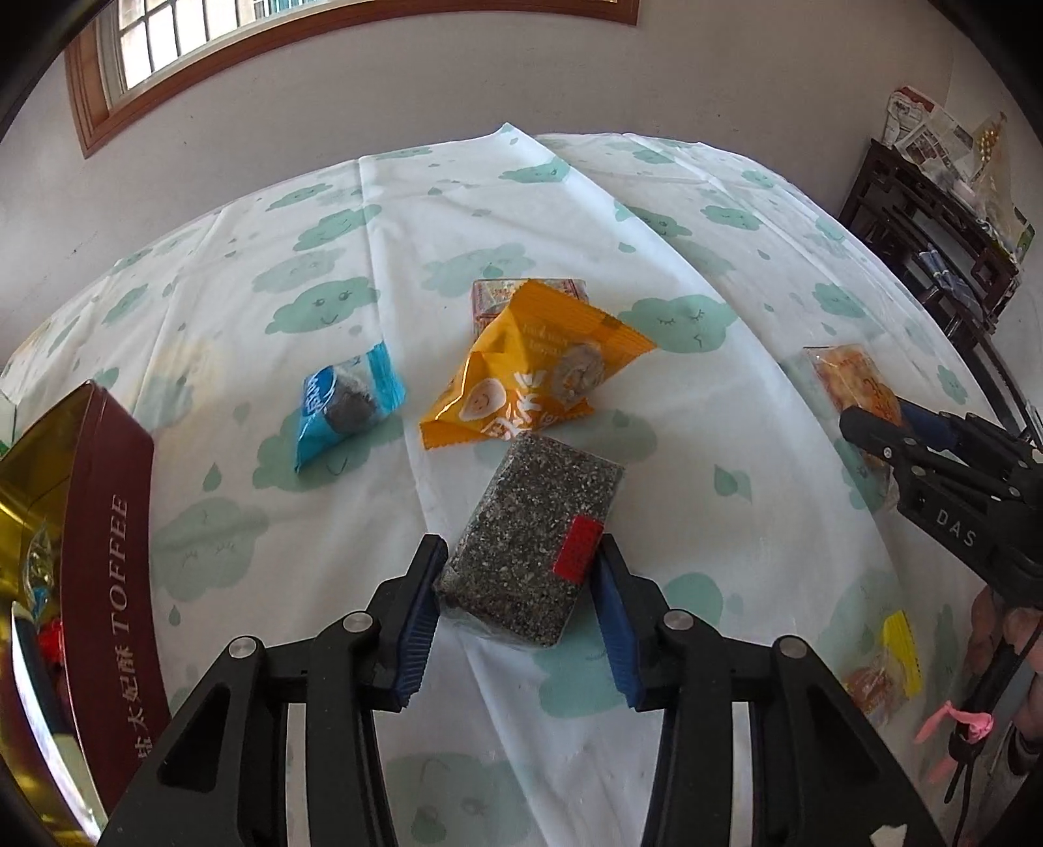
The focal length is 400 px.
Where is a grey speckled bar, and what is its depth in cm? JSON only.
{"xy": [532, 538], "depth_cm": 10.5}
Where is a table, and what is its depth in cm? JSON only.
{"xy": [750, 313], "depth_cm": 20.5}
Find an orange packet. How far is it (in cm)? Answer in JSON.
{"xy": [532, 385], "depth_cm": 12.6}
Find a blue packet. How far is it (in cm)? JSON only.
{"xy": [349, 404], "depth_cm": 13.7}
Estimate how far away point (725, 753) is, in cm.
4.1
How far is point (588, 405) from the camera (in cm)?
16.1
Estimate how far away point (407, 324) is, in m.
0.186
